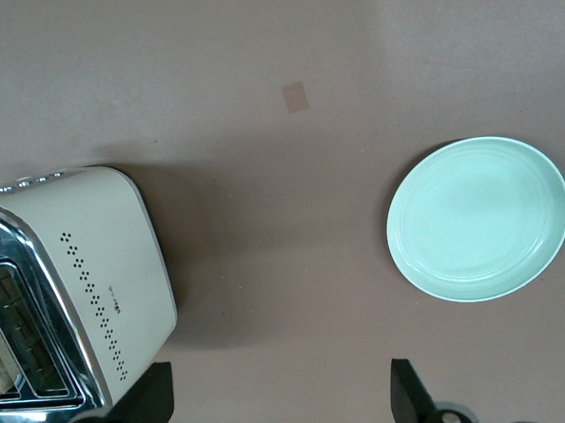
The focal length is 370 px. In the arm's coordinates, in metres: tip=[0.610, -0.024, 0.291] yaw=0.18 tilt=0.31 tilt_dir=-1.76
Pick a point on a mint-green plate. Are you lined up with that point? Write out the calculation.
Mint-green plate: pixel (480, 211)
Spot straight below the gripper: (326, 190)
Gap right in the image ~ 0.179 m
Gap up in the image ~ -0.021 m
Image right, in the arm's axes = (cos(yaw), sin(yaw)) = (cos(0.18), sin(0.18)) = (0.984, 0.179)
Image up, in the arm's axes = (-sin(yaw), cos(yaw)) = (-0.179, 0.984)
Move = gap right * image right + gap up * image up = 0.179 * (0.984, 0.179) + (-0.021) * (-0.179, 0.984) = (0.180, 0.011) m
New position = tip + move = (0.610, -0.024) + (0.180, 0.011) = (0.790, -0.013) m
Length of the move = sqrt(0.180**2 + 0.011**2) = 0.180 m
Lined up (within 0.02 m)? 0.180 >= 0.02, so no
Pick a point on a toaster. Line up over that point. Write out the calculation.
Toaster: pixel (87, 306)
Spot straight below the gripper: (326, 190)
Gap right in the image ~ -0.212 m
Gap up in the image ~ -0.070 m
Image right, in the arm's axes = (cos(yaw), sin(yaw)) = (cos(0.18), sin(0.18)) = (0.984, 0.179)
Image up, in the arm's axes = (-sin(yaw), cos(yaw)) = (-0.179, 0.984)
Move = gap right * image right + gap up * image up = -0.212 * (0.984, 0.179) + (-0.070) * (-0.179, 0.984) = (-0.196, -0.107) m
New position = tip + move = (0.610, -0.024) + (-0.196, -0.107) = (0.414, -0.131) m
Length of the move = sqrt((-0.196)**2 + (-0.107)**2) = 0.223 m
Lined up before the move (within 0.02 m)? 0.223 >= 0.02, so no
